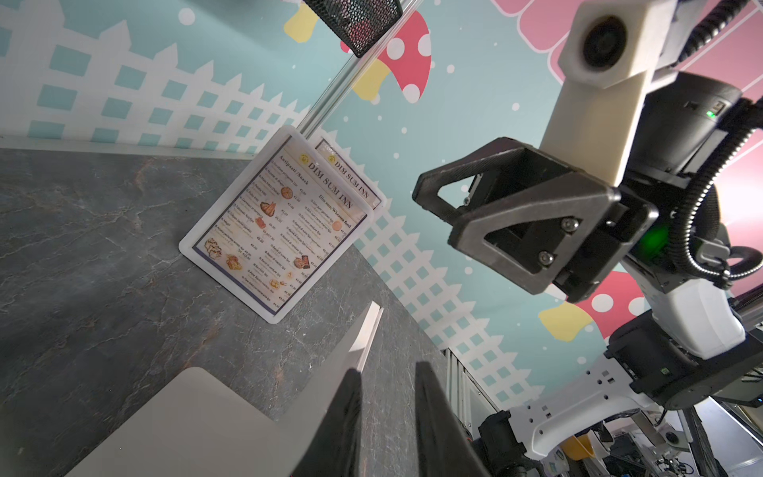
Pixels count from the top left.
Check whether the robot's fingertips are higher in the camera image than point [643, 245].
No.
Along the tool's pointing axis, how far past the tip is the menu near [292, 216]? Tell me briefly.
Approx. 27.9 centimetres.
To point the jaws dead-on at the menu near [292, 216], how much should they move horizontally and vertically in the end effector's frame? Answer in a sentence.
Go 12.9 centimetres to the left and 6.2 centimetres down.
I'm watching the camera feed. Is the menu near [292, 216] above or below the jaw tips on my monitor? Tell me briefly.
The menu near [292, 216] appears above the jaw tips in the photo.
